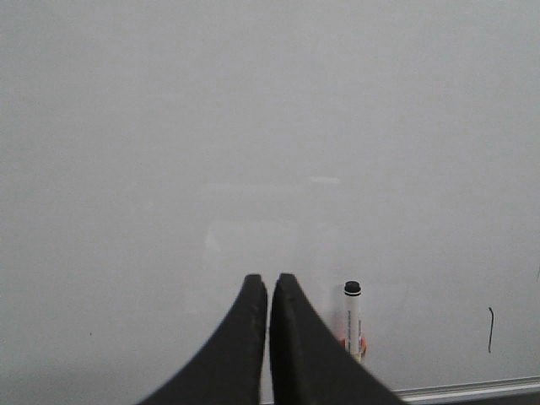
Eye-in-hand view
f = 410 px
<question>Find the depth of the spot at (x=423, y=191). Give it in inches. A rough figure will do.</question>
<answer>16 in</answer>
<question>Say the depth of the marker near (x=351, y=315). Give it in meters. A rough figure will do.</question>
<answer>0.38 m</answer>
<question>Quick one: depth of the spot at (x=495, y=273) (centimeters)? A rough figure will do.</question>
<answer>44 cm</answer>
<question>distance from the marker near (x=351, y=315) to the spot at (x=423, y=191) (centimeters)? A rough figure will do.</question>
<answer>13 cm</answer>
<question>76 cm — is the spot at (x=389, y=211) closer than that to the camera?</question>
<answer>yep</answer>
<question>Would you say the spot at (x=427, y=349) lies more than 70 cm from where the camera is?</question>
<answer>nope</answer>
